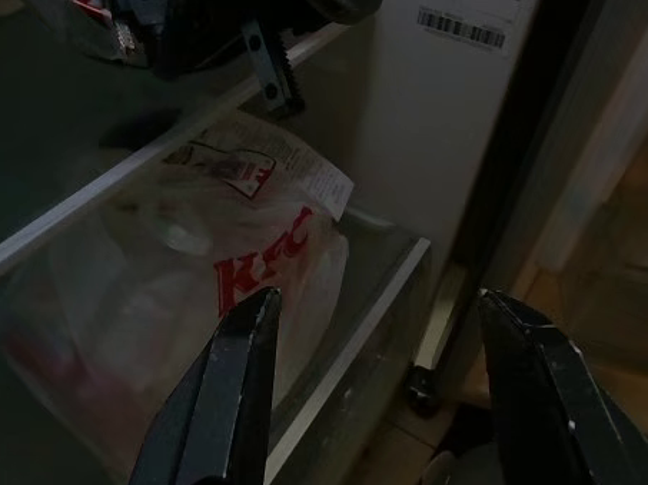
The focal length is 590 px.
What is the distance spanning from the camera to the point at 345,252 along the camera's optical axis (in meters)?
0.384

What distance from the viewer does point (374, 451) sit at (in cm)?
58.0

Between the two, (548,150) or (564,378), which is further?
(548,150)

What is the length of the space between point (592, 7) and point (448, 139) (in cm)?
12.3

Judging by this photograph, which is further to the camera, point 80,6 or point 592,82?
point 592,82

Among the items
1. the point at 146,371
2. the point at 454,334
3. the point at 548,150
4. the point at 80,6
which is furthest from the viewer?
the point at 454,334

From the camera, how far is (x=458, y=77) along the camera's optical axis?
0.365m

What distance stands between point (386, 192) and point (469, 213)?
0.064 metres

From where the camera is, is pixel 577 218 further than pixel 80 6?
Yes

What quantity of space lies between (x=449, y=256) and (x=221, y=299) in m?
0.228

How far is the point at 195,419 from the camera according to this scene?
0.074 meters

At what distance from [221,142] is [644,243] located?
0.975 feet

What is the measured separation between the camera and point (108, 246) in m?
0.264

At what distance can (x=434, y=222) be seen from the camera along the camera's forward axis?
0.440 metres

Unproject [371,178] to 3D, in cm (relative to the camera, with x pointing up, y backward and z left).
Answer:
(4.9, -44.0, -3.6)

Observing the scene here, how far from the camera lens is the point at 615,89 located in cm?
31.5

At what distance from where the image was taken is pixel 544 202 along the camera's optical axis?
37.7 cm

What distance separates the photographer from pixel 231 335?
0.283ft

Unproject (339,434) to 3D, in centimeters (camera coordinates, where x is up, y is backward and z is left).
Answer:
(-16.9, -51.4, -1.4)

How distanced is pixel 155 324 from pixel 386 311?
0.186 metres

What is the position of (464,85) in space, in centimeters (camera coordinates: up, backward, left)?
(10.0, -36.6, -8.9)

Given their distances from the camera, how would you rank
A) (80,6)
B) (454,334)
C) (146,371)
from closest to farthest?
(80,6)
(146,371)
(454,334)

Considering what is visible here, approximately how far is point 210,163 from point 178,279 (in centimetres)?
8.1
